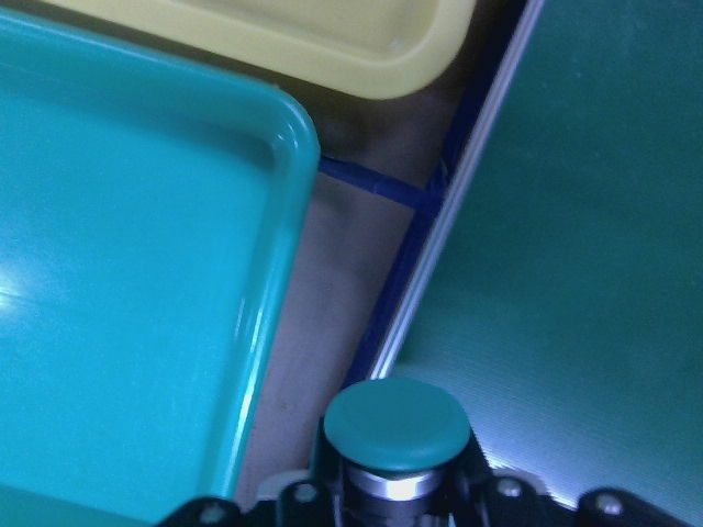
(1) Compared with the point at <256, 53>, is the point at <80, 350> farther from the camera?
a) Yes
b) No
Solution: a
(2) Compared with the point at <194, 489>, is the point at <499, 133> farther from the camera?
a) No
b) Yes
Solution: a
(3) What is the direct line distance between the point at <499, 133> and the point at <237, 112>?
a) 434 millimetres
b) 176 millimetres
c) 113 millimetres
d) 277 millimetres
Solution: c
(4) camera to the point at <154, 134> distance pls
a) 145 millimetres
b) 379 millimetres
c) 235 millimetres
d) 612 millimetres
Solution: c
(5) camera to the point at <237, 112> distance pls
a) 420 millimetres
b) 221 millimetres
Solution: b
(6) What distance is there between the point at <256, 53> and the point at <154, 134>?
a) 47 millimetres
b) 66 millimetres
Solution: b
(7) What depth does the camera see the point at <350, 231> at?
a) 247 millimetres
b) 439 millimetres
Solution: a
